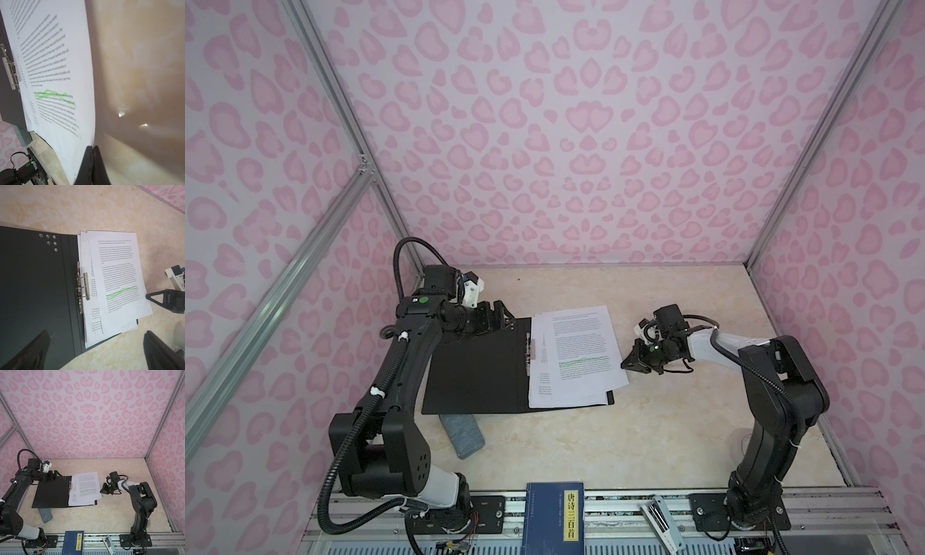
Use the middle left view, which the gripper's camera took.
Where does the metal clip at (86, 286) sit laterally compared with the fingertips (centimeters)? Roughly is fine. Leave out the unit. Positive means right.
-2
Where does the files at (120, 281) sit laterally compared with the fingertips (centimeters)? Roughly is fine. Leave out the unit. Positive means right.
9
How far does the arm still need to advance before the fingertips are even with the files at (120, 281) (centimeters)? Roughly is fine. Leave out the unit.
26
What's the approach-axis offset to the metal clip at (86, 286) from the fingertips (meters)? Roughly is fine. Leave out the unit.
0.17
